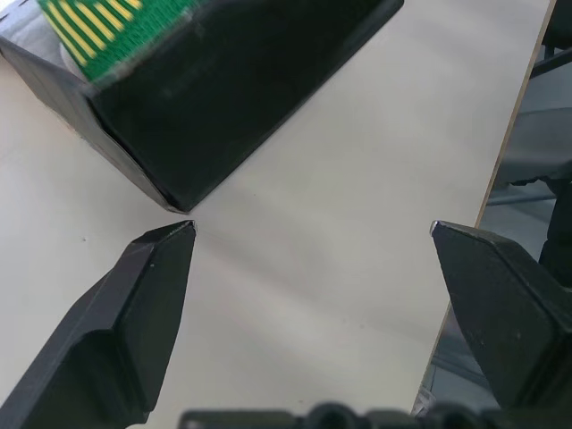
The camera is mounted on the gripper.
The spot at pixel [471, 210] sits 0.209m from the camera.
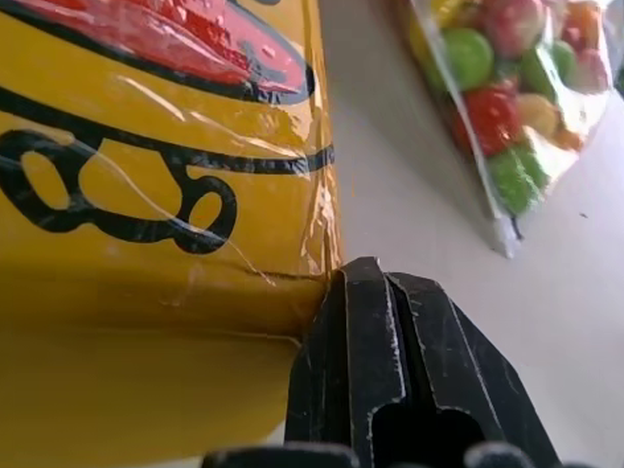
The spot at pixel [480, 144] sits 0.185m from the camera.
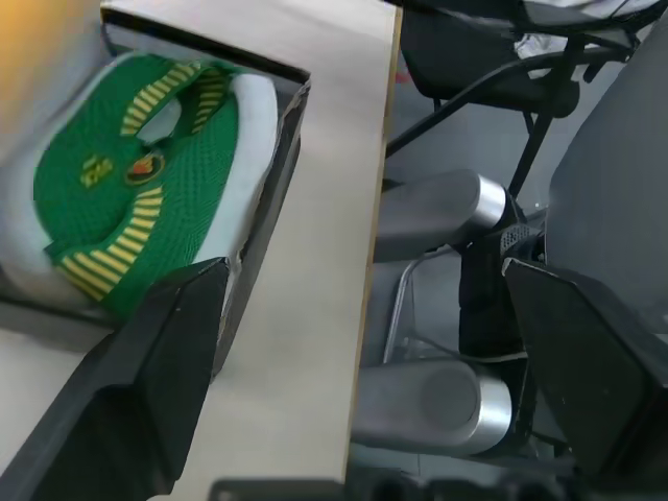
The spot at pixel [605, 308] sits 0.072m from the camera.
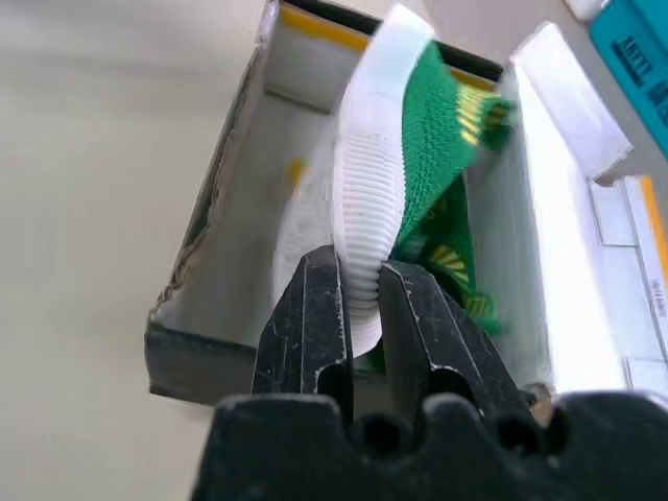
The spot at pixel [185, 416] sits 0.143m from the camera.
